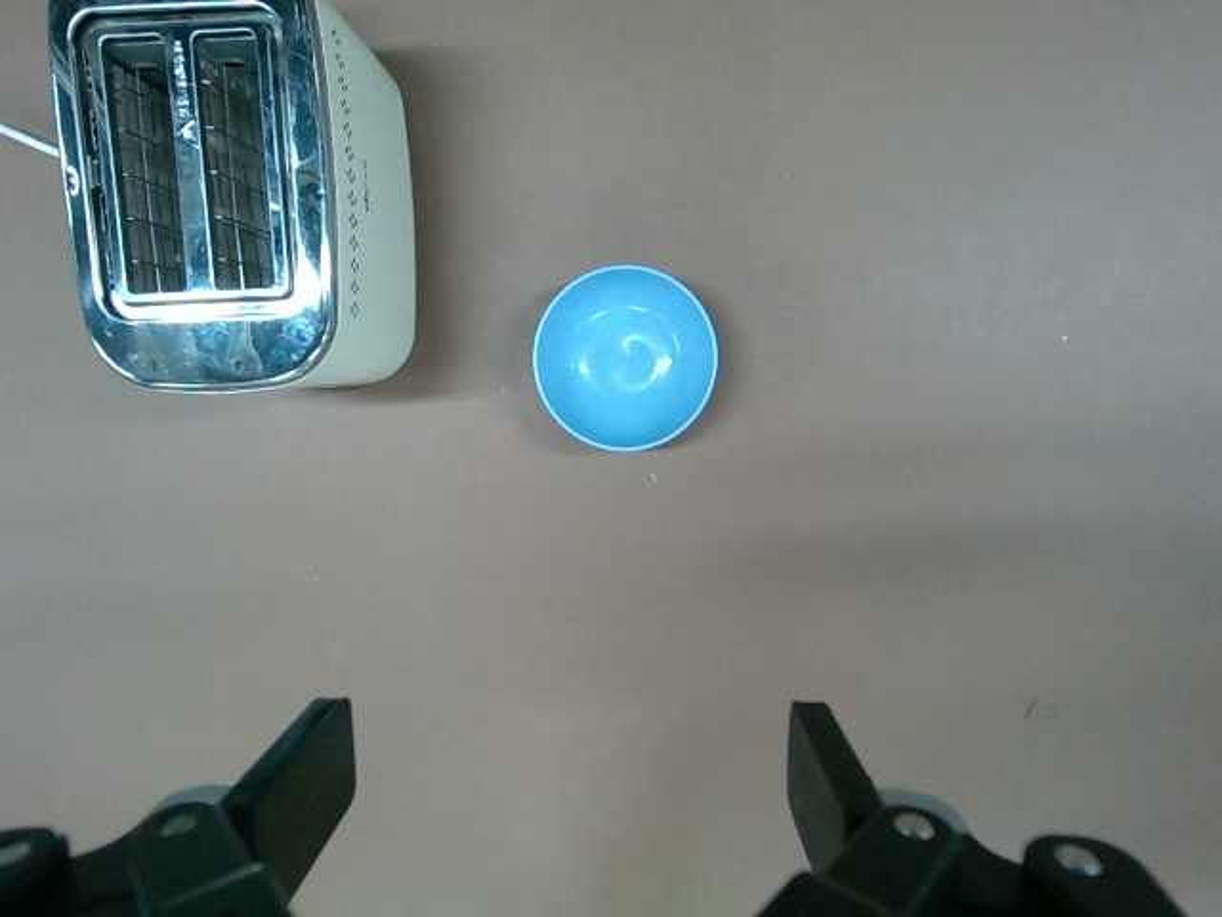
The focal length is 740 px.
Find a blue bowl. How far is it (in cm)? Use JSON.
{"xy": [625, 342], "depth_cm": 57.5}
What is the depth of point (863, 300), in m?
0.582
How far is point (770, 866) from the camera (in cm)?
64.2
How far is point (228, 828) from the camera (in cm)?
10.9
